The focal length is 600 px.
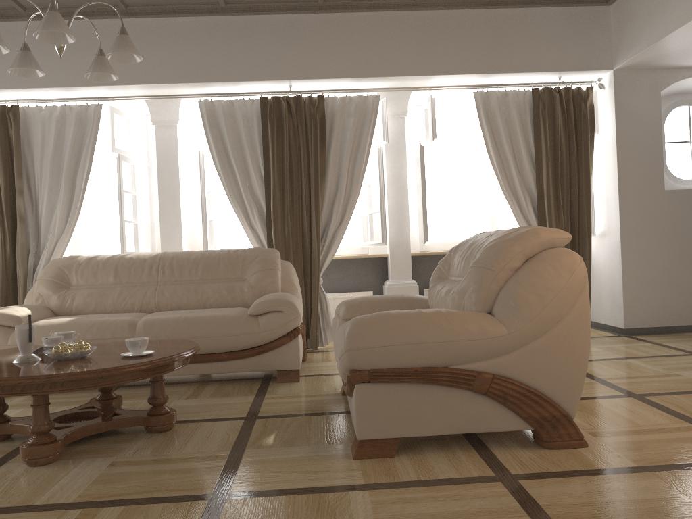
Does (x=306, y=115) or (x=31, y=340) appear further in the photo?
(x=306, y=115)

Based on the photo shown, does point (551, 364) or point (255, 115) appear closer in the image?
point (551, 364)

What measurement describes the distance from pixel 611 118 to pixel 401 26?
2.00 meters

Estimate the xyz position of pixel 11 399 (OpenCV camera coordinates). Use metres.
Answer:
(-2.09, 0.88, 3.74)

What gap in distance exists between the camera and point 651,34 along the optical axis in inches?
181

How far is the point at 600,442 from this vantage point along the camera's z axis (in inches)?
95.8

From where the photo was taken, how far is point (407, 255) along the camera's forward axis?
5639 mm

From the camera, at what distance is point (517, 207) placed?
532 centimetres

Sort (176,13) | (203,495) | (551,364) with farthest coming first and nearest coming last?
(176,13)
(551,364)
(203,495)

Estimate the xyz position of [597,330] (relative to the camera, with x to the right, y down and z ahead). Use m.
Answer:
(2.33, 0.66, 5.56)

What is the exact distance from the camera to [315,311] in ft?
16.8

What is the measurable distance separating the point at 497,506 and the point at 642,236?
13.3 ft

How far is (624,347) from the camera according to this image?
4601 mm

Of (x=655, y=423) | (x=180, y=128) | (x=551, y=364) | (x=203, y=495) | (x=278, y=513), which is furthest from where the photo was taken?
(x=180, y=128)

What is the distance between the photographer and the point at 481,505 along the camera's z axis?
1.89m

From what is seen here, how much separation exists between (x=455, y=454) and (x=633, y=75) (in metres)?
4.21

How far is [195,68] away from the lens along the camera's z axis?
16.4 feet

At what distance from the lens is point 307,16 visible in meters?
5.05

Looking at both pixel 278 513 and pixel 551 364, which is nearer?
pixel 278 513

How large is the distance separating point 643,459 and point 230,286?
116 inches

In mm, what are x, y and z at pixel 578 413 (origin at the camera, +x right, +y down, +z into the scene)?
(1111, 736, 2868)

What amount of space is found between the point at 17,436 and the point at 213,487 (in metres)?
1.37

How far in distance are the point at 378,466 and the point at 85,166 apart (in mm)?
4022
